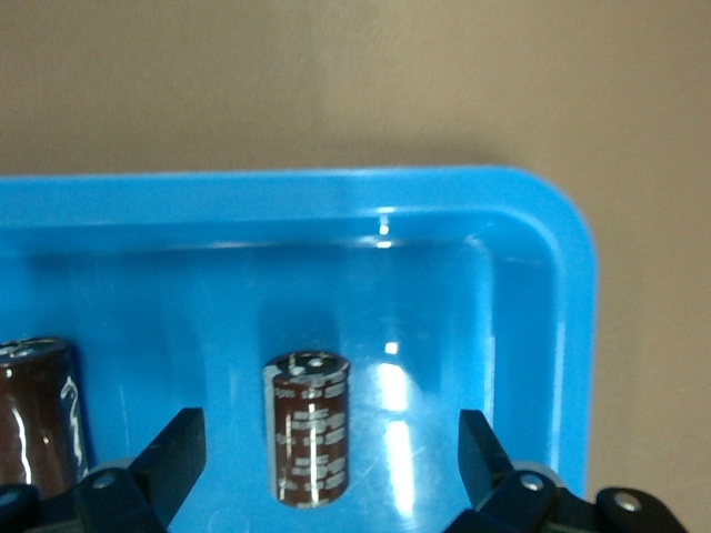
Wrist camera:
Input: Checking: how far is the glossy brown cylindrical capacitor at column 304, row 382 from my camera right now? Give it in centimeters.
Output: about 13.8 cm
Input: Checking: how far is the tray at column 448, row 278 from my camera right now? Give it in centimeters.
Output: about 16.6 cm
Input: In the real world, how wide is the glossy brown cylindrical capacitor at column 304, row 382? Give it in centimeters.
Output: about 2.8 cm
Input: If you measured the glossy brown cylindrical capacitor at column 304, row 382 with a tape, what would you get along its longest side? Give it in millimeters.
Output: about 53 mm
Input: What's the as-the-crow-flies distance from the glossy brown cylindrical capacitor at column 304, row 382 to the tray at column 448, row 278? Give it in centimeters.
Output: about 6.7 cm
